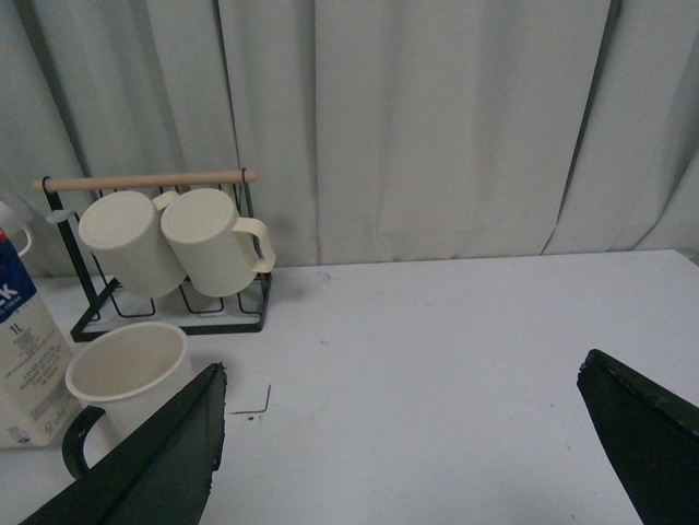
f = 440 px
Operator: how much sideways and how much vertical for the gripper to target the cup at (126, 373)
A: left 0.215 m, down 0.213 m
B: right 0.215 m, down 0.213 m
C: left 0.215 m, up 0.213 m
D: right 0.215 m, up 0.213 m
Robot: A
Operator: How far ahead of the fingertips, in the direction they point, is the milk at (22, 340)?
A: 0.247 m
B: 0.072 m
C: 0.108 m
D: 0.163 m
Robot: D
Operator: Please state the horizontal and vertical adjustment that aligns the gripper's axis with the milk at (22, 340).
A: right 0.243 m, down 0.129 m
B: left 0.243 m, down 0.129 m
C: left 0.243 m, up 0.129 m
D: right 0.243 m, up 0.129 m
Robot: B
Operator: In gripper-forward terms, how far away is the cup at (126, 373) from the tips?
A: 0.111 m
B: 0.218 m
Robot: B
